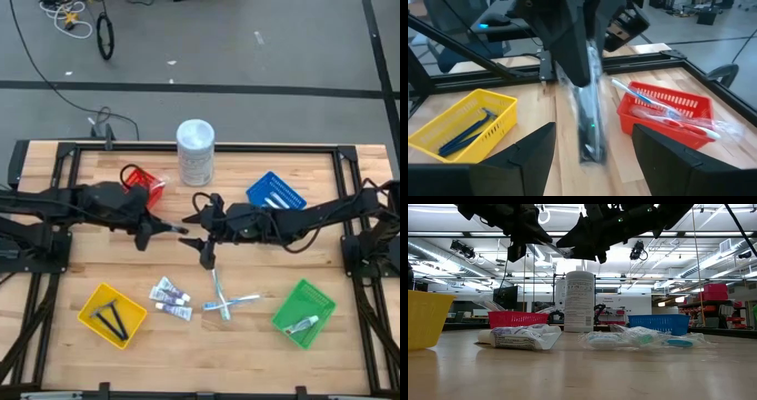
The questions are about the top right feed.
How far does the TCP still need to travel forward to reach the level of the red basket at x=664, y=105? No need to be exact. Tell me briefly.
=> 22 centimeters in the pointing direction.
Must the end effector translate rightward to align with the red basket at x=664, y=105?
=> Yes
